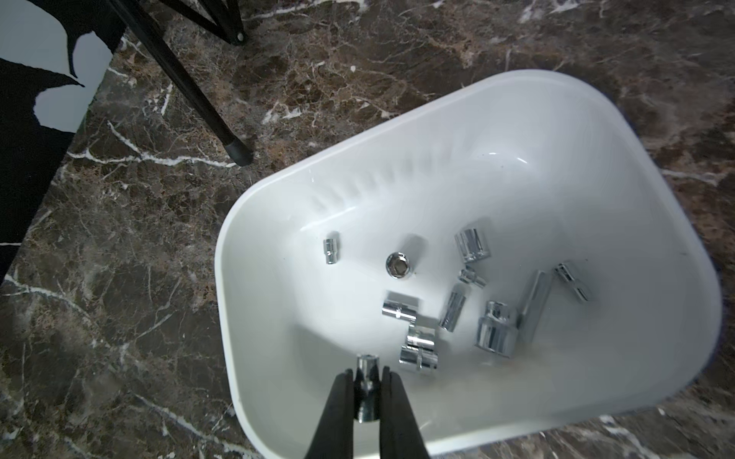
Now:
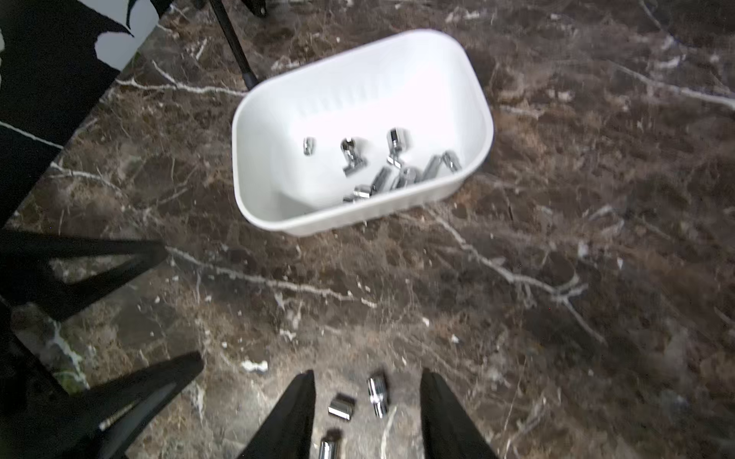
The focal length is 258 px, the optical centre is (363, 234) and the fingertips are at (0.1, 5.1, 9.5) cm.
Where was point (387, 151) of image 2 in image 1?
[460, 264]
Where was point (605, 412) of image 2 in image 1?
out of view
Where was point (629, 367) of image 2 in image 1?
out of view
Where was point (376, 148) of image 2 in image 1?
[441, 250]
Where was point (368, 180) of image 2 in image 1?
[432, 309]
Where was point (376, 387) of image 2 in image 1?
out of view
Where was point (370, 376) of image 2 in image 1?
out of view
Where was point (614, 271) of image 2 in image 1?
out of view
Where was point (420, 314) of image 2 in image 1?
out of view
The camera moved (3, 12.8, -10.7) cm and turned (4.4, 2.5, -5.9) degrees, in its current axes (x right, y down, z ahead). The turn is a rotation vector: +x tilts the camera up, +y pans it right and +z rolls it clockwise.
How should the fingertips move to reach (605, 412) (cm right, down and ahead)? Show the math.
Match in image 1: out of view, so can't triangulate
Depth ≈ 20.9 cm
Right of the camera ≈ 19.6 cm
Down from the camera ≈ 13.4 cm
Offset = (right, down, depth) - fingertips = (19.6, 13.4, 20.9) - (0.1, 5.1, 9.5) = (19.5, 8.3, 11.4) cm
Would the fingertips close on that exact spot? no
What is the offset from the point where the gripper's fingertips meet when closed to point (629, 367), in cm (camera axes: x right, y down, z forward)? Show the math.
Match in image 1: out of view, so can't triangulate
Depth ≈ 21.4 cm
Right of the camera ≈ 22.1 cm
Down from the camera ≈ 10.3 cm
Offset = (right, down, depth) - fingertips = (22.1, 10.3, 21.4) - (0.1, 5.1, 9.5) = (22.0, 5.2, 11.9) cm
Would the fingertips close on that exact spot? no
